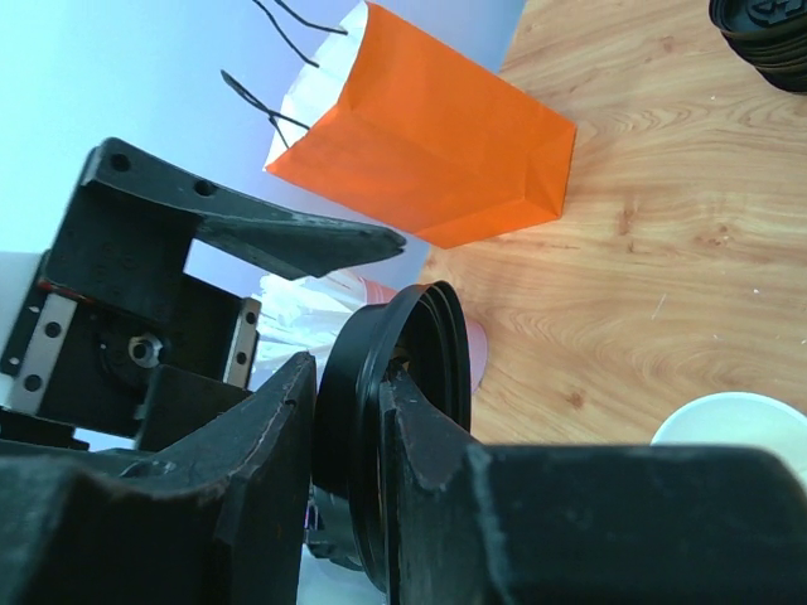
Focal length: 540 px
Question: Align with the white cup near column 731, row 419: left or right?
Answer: right

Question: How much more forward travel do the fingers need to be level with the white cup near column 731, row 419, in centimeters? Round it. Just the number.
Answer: 4

